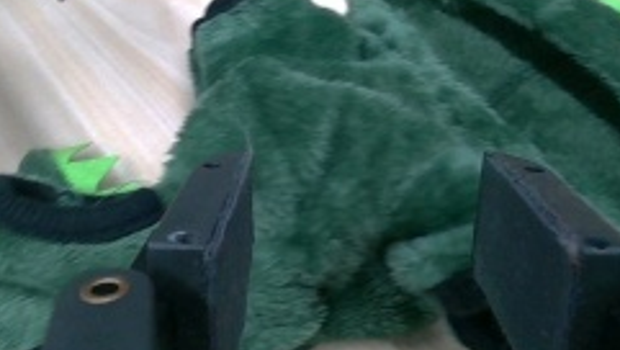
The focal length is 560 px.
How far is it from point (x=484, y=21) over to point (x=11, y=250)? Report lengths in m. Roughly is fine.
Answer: 0.18
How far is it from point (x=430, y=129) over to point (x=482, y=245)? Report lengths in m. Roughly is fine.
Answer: 0.05
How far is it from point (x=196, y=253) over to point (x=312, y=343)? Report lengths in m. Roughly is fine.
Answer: 0.11
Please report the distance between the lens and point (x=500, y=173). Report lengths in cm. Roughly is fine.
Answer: 9
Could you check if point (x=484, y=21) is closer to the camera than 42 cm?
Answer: Yes
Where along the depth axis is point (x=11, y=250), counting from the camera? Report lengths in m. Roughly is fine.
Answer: 0.14
